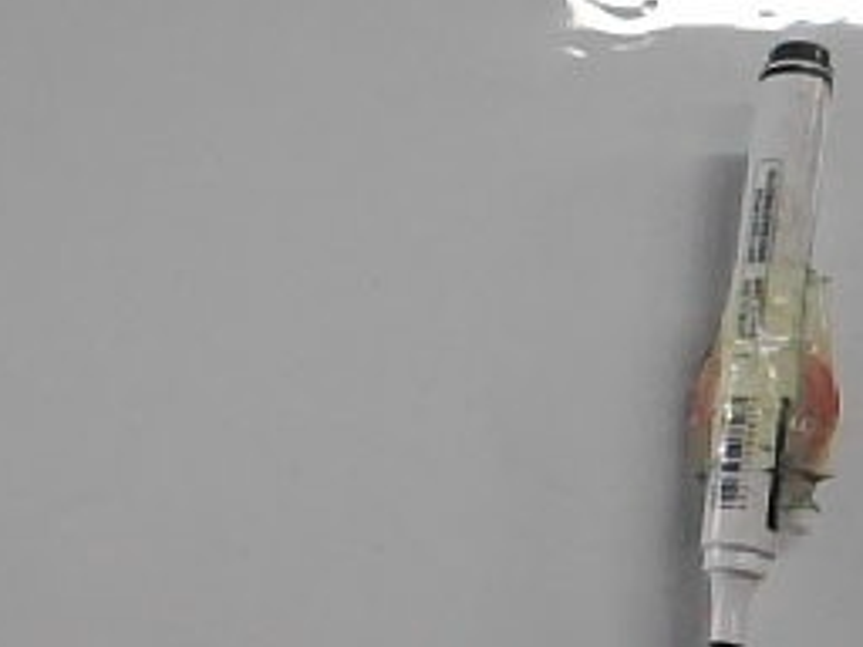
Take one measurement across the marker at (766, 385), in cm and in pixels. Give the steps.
Actual size ≈ 11.0 cm
Endpoints: (766, 62), (766, 574)
Size in the image = 574 − 62 = 512 px
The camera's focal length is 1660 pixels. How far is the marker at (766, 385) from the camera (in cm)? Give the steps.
Depth = focal length × actual size ÷ size in the image = 1660 × 11.0 ÷ 512 = 35.7 cm
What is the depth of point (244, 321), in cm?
36.6
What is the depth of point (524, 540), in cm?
35.1
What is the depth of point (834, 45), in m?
0.38
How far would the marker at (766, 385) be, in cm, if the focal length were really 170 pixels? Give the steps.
Depth = focal length × actual size ÷ size in the image = 170 × 11.0 ÷ 512 = 3.7 cm
